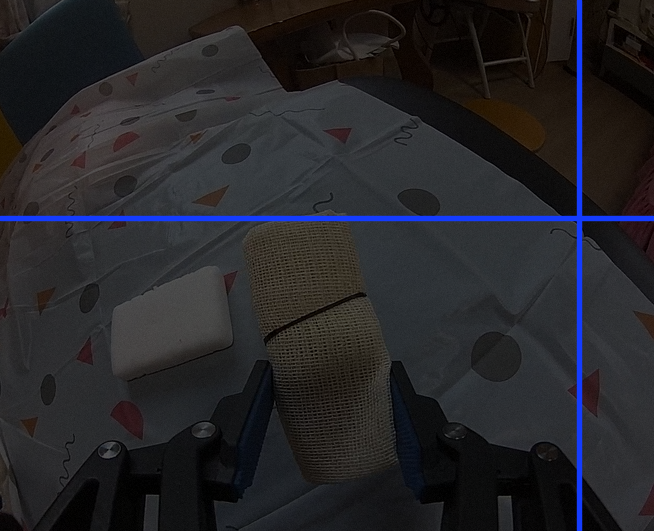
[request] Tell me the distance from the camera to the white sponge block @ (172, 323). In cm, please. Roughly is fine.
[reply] The white sponge block @ (172, 323) lies at roughly 19 cm from the camera.
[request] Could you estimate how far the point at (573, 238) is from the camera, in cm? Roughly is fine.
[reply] Measured from the camera, the point at (573, 238) is 18 cm away.
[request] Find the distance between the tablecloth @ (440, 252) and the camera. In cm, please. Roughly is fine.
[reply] Relative to the camera, the tablecloth @ (440, 252) sits at a depth of 20 cm.
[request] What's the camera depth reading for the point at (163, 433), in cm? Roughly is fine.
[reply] The range from the camera to the point at (163, 433) is 17 cm.
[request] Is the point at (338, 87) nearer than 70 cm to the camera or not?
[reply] Yes
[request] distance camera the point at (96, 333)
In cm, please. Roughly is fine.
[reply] The distance between the lens and the point at (96, 333) is 22 cm.
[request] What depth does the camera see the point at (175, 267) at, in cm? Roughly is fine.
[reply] The distance between the lens and the point at (175, 267) is 24 cm.
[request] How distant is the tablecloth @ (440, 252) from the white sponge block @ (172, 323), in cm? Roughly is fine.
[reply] A string stretched from the white sponge block @ (172, 323) to the tablecloth @ (440, 252) would measure 18 cm.
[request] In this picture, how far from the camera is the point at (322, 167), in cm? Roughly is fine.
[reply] Relative to the camera, the point at (322, 167) sits at a depth of 26 cm.
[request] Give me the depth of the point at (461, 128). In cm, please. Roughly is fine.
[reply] The estimated depth of the point at (461, 128) from the camera is 26 cm.
